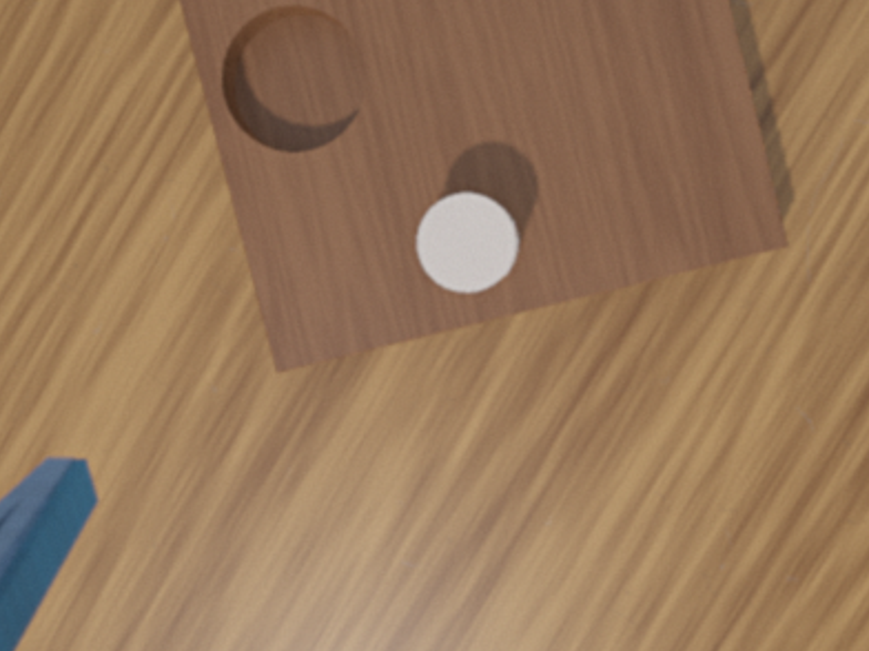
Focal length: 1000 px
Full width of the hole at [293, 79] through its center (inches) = 1.9
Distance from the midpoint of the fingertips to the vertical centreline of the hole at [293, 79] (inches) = 4.5
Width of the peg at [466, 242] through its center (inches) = 1.2
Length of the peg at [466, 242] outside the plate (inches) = 0.9
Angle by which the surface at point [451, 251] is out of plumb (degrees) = 90
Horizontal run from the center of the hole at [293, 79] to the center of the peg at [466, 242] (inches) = 3.1
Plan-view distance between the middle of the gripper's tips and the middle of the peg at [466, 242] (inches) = 1.4
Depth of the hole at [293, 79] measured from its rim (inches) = 0.5
